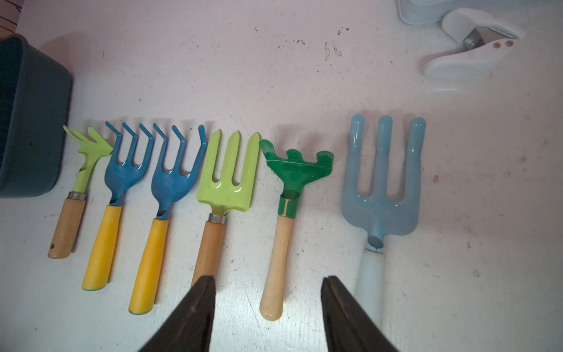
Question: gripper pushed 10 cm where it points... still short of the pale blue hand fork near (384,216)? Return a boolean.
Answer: false

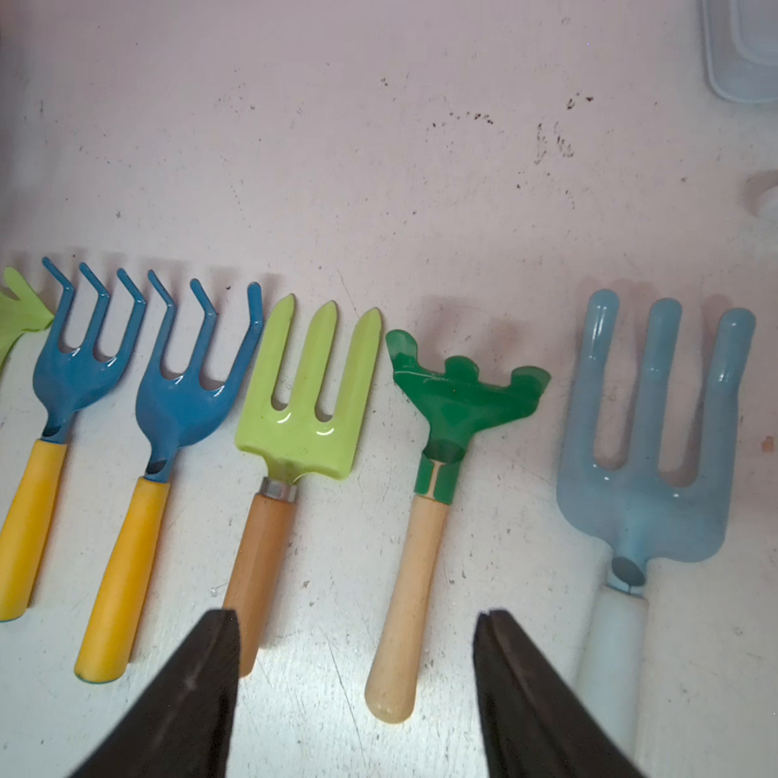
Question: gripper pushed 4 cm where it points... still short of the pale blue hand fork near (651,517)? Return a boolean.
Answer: true

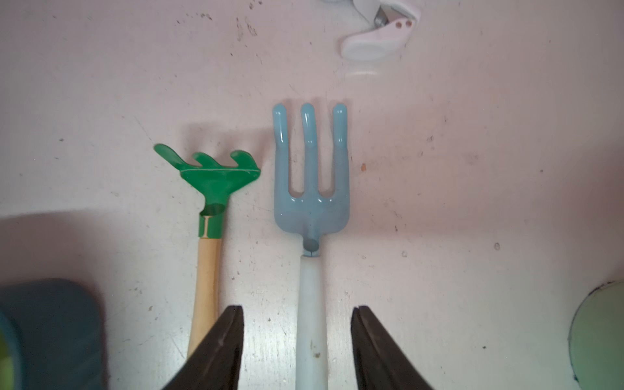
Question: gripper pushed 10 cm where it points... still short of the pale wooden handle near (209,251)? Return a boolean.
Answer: false

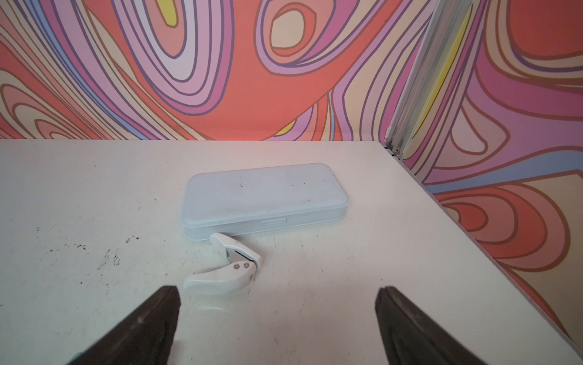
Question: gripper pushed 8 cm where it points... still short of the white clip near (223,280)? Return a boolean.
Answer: false

